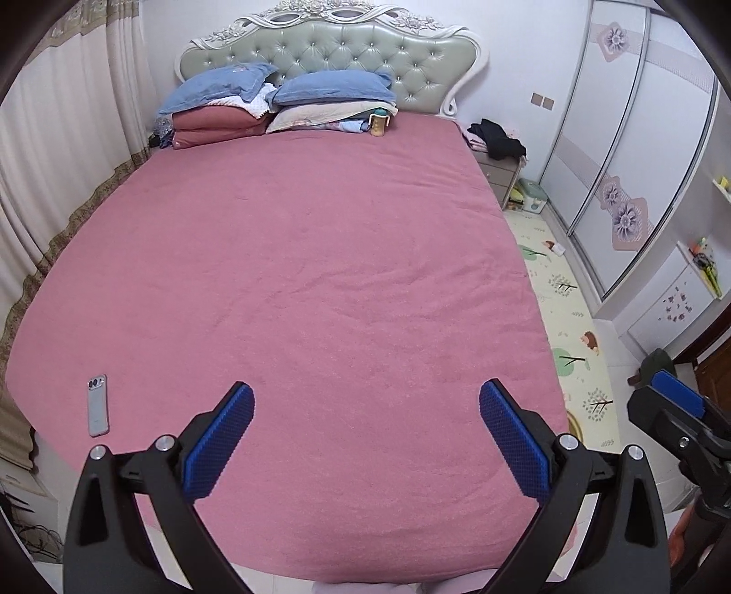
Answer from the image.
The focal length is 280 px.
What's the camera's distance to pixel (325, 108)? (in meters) Its depth is about 1.147 m.
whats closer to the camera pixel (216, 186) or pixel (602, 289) Going with pixel (216, 186).
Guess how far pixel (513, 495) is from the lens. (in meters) About 0.364 m.
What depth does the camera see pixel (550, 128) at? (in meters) About 1.436 m.
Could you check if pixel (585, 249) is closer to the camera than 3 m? Yep
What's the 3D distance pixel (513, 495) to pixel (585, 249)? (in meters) That's roughly 1.662 m.
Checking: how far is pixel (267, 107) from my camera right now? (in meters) Approximately 1.087 m.
